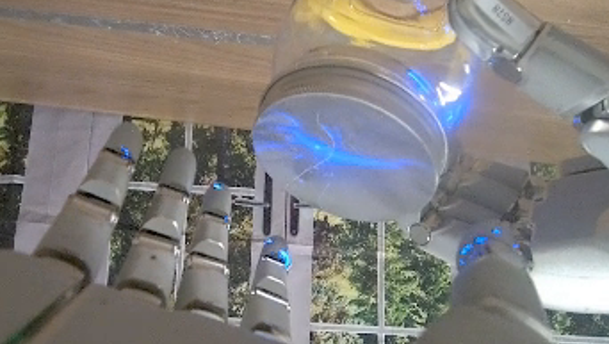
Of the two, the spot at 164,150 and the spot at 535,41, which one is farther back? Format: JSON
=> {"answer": "spot at 164,150"}
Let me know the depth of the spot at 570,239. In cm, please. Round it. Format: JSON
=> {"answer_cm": 20}
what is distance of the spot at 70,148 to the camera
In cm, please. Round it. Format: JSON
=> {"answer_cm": 63}
